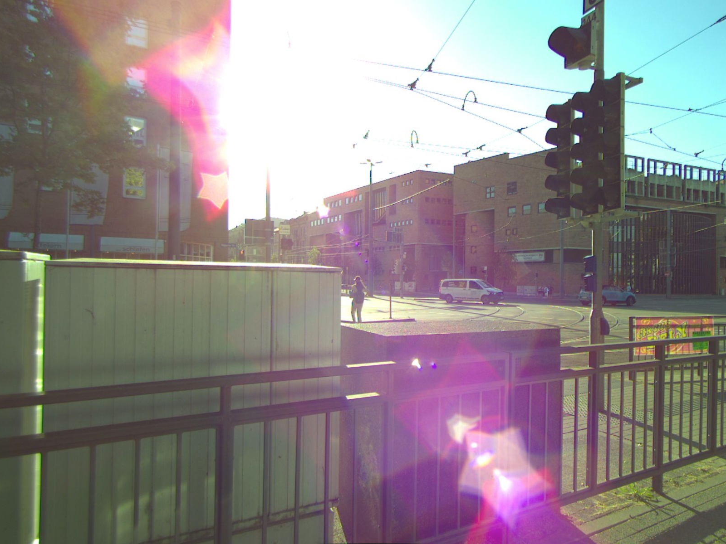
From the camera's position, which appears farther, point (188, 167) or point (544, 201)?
point (188, 167)

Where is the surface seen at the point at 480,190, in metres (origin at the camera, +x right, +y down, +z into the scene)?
(19.15, -12.72, 72.42)

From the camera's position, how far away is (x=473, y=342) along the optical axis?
1095cm

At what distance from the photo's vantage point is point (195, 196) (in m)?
27.1

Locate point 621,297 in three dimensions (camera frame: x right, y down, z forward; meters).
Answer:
(19.24, 1.80, 32.62)

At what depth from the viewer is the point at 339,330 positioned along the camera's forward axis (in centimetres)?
1341

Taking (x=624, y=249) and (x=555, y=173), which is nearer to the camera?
(x=555, y=173)

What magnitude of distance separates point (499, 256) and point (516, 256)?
598cm

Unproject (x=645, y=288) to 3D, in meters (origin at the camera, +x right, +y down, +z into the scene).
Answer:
(41.42, 2.36, 64.31)

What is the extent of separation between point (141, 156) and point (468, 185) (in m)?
66.5

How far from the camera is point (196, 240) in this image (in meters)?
28.7

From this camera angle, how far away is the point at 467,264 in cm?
7439

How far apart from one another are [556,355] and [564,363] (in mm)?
750

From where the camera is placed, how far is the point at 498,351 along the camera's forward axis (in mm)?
9815

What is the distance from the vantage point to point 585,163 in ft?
15.7

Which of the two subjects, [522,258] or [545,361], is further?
[522,258]

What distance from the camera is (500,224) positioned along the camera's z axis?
69.3m

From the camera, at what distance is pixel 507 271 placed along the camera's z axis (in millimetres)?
61833

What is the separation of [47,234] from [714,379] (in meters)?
27.7

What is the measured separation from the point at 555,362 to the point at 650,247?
67.4m

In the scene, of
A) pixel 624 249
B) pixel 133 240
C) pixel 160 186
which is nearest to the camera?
pixel 160 186

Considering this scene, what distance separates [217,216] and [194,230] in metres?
1.61

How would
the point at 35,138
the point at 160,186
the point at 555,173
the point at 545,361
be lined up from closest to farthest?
the point at 555,173, the point at 545,361, the point at 35,138, the point at 160,186
